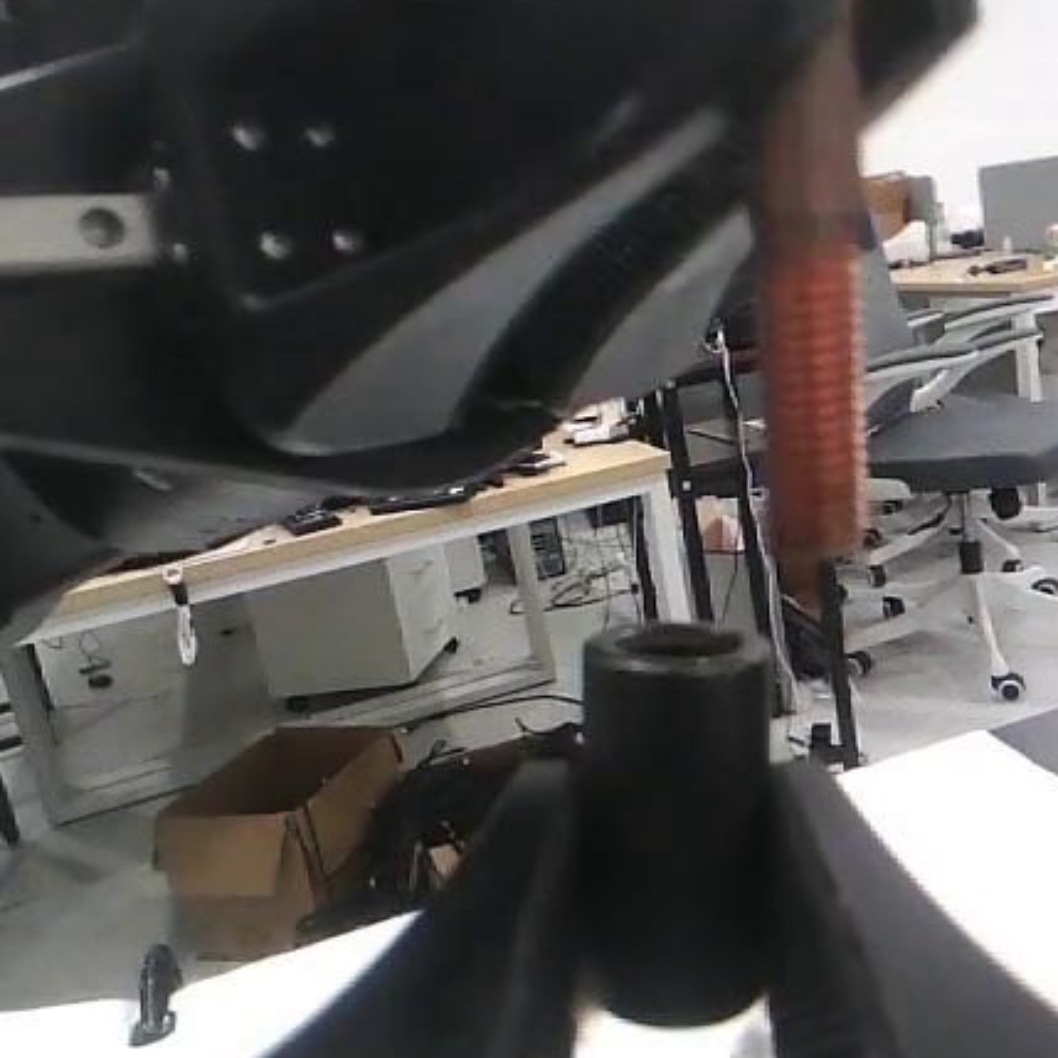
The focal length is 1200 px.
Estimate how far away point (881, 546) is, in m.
3.21
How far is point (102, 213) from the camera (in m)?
0.13
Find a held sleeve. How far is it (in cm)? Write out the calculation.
Location: (676, 726)
Edges: (674, 622), (674, 1027)
Apparent size = 1027 - 622 = 405 px
Physical size ≈ 3.6 cm
Distance from the camera = focal length × physical size / apparent size = 1200 × 3.6 / 405 = 10.7 cm
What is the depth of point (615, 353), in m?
0.14
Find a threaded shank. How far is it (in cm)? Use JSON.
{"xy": [812, 403], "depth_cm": 10.0}
